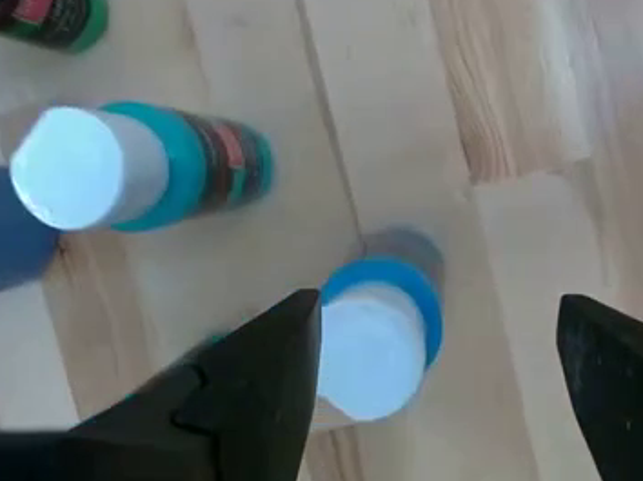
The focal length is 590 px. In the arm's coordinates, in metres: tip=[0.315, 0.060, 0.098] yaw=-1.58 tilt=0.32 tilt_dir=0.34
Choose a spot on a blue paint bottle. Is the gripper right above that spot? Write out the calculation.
Blue paint bottle: at (373, 340)
Going straight down, the gripper lands at: (449, 247)
Error right in the image ≈ -0.016 m
Error up in the image ≈ -0.009 m
Image right, in the arm's axes = (cos(yaw), sin(yaw)) = (cos(-1.58), sin(-1.58)) = (-0.009, -1.000)
Image up, in the arm's axes = (-sin(yaw), cos(yaw)) = (1.000, -0.009)
Move = error right × image right + error up × image up = -0.016 × (-0.009, -1.000) + (-0.009) × (1.000, -0.009) = (-0.009, 0.016) m
Target = tip + move = (0.315, 0.060) + (-0.009, 0.016) = (0.306, 0.076) m
Length of the move = √((-0.009)² + 0.016²) = 0.018 m
Lined up (within 0.02 m)? 0.018 < 0.02, so yes
